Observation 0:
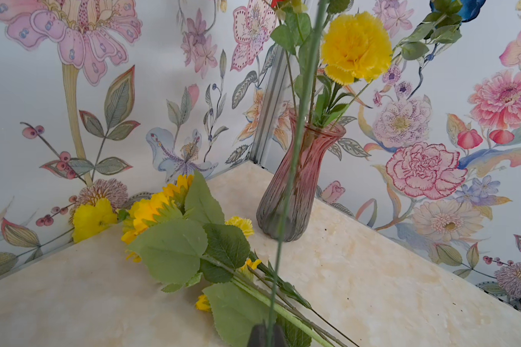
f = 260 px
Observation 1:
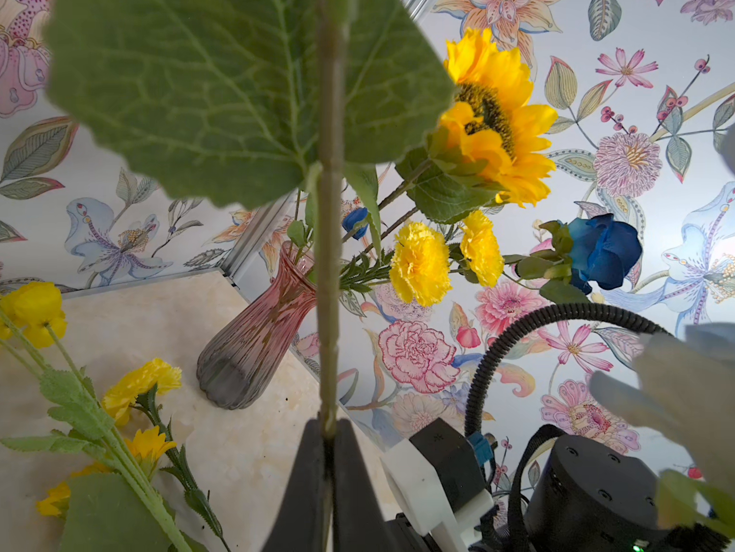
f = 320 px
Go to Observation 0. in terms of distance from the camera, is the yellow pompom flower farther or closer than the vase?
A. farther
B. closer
B. closer
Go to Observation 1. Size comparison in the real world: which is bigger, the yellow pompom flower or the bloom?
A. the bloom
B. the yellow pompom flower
A. the bloom
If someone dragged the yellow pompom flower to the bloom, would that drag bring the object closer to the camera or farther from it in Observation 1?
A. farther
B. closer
A. farther
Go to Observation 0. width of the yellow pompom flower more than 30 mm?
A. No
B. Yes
B. Yes
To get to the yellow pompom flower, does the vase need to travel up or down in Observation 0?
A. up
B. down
A. up
